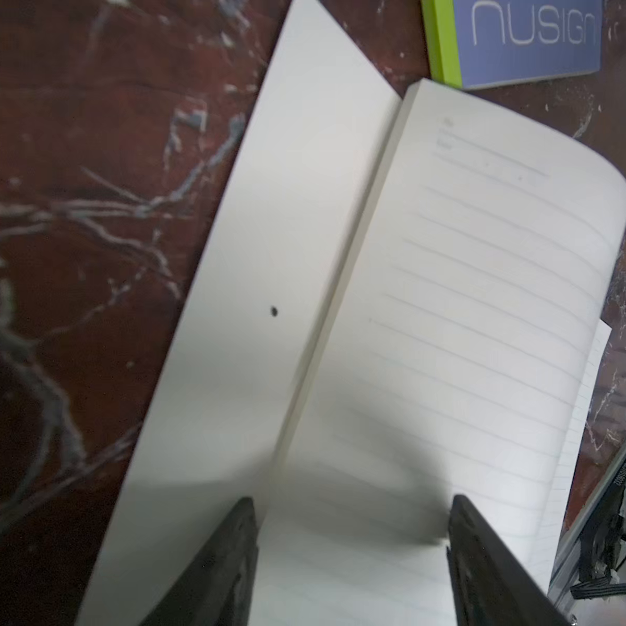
lateral correction for the green strip:
right by 28 millimetres
remaining TCP advance to the green strip:
79 millimetres
wrist frame vert delta from the gripper's centerline to the green strip:
up by 115 millimetres
